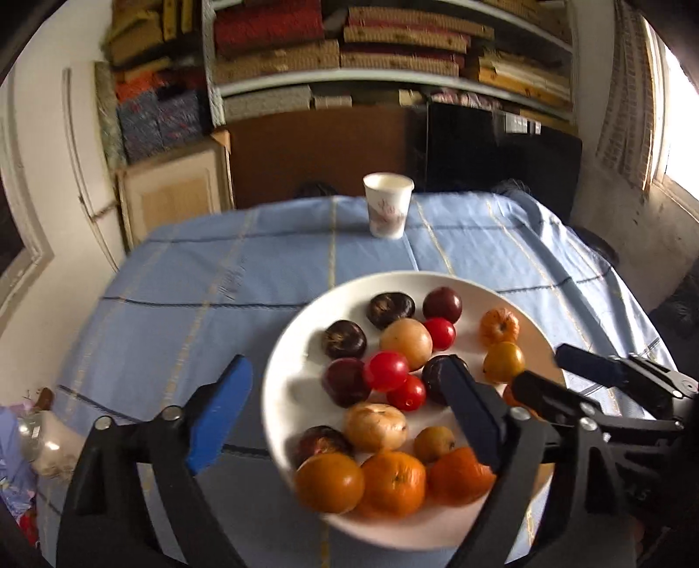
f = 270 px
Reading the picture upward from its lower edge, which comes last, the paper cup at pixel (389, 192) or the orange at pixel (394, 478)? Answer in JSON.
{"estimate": "the paper cup"}
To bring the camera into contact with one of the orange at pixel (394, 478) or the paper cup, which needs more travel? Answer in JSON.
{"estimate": "the paper cup"}
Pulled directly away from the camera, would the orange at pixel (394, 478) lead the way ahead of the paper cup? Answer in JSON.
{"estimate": "no"}
